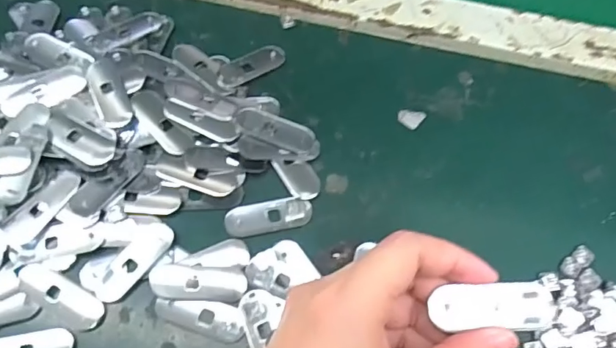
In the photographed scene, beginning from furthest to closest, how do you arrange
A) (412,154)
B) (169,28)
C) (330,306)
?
(169,28)
(412,154)
(330,306)

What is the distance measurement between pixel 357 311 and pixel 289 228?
122 millimetres

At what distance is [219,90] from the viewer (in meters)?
0.317

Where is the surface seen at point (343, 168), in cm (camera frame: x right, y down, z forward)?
(2.2, -0.4, 30.3)

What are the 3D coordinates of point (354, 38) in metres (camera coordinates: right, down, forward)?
(0.033, -0.097, 0.347)

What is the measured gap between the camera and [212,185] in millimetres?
290

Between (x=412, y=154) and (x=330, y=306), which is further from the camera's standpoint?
(x=412, y=154)

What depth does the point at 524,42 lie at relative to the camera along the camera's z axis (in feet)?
1.130

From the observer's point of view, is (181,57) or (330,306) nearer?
(330,306)

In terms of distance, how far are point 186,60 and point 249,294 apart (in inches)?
6.41

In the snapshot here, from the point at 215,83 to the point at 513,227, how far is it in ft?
0.680

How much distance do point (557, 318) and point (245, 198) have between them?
187mm

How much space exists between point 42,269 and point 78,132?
0.081 m

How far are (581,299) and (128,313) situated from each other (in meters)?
0.249

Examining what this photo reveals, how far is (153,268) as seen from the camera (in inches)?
10.54

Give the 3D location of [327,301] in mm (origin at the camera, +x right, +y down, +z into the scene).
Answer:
(7, 44, 169)

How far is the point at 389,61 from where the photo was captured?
0.340m

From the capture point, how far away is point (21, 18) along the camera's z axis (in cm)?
33.4

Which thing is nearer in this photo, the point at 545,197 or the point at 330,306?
the point at 330,306

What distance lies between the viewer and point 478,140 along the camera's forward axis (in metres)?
0.313

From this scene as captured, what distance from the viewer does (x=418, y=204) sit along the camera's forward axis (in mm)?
296

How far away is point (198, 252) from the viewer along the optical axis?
275 mm

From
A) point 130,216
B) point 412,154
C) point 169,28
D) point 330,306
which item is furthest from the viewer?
point 169,28
